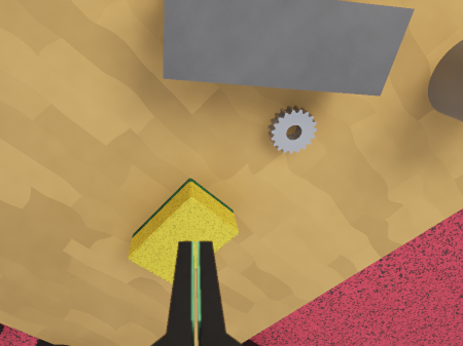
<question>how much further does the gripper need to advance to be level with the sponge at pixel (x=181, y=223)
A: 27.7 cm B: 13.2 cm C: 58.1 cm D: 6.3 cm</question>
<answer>B</answer>
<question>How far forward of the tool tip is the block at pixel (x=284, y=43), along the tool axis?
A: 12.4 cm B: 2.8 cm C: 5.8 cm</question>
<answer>A</answer>
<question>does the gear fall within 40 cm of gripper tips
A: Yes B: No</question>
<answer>A</answer>
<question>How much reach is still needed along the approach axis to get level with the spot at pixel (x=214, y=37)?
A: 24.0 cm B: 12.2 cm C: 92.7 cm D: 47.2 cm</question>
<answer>B</answer>
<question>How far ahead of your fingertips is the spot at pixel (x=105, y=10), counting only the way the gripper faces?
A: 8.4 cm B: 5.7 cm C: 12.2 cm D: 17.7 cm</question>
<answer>D</answer>
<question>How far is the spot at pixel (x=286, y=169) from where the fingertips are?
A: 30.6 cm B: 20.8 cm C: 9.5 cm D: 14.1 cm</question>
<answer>B</answer>
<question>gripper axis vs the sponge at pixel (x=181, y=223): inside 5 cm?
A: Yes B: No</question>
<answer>B</answer>
